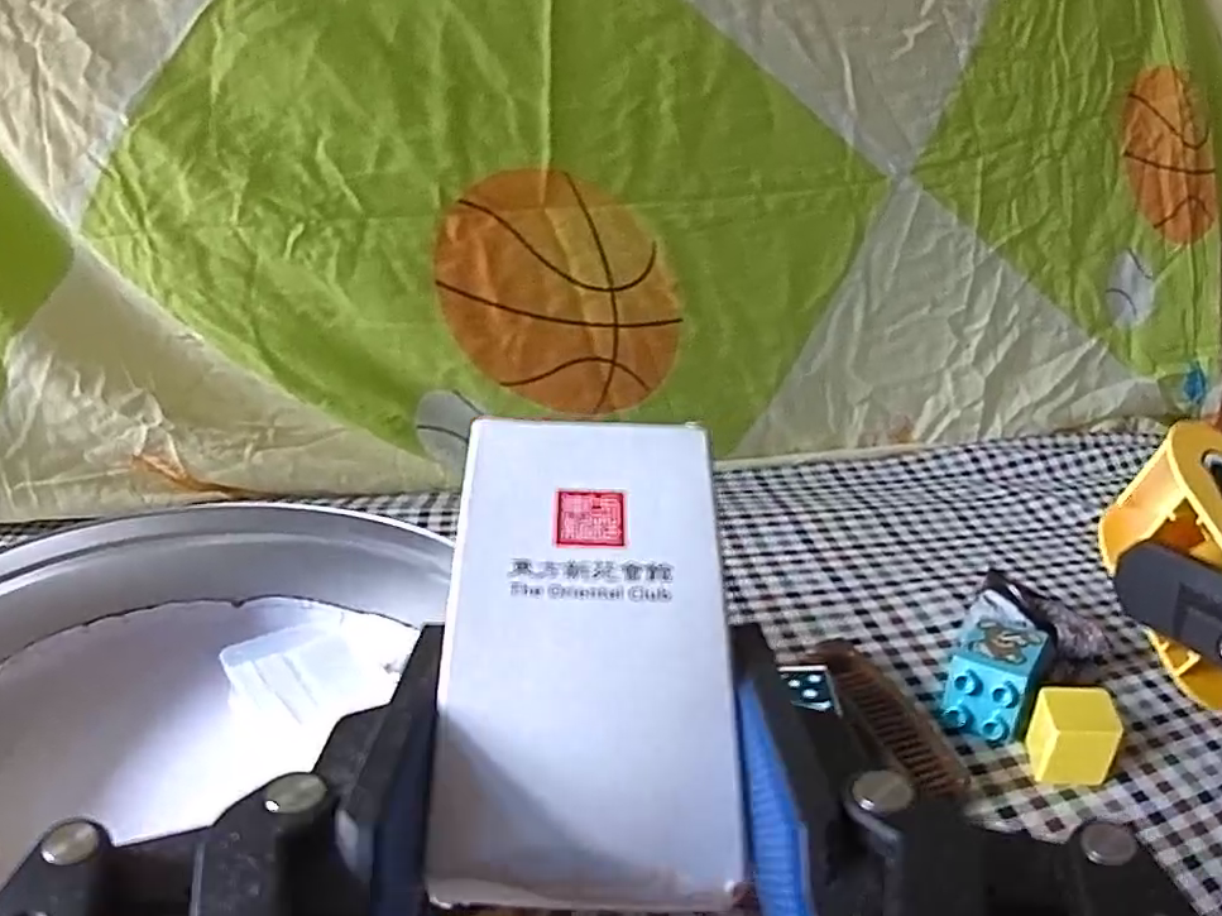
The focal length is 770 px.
**Question:** Let's figure out how wide the white box at <586, 725> is. I need it in cm. Round it. Number only.
**Answer:** 4

